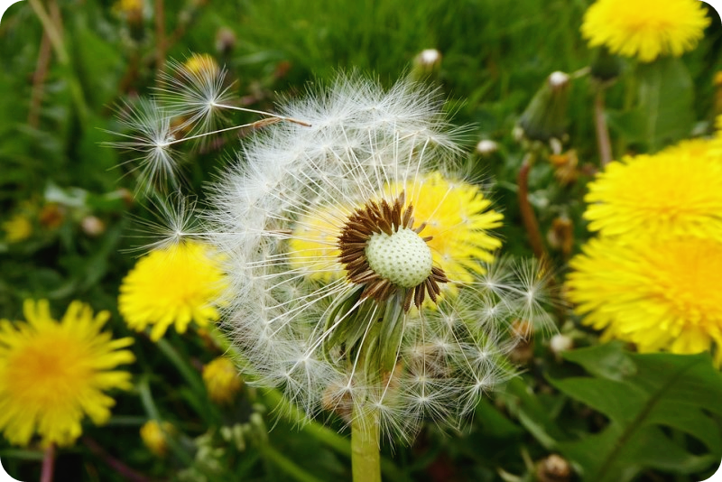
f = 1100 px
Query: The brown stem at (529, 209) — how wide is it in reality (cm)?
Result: 0.3cm
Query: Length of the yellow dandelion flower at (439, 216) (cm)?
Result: 3.7cm
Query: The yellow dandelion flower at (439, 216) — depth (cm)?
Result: 18.7cm
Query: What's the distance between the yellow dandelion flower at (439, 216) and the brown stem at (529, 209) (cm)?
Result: 4.1cm
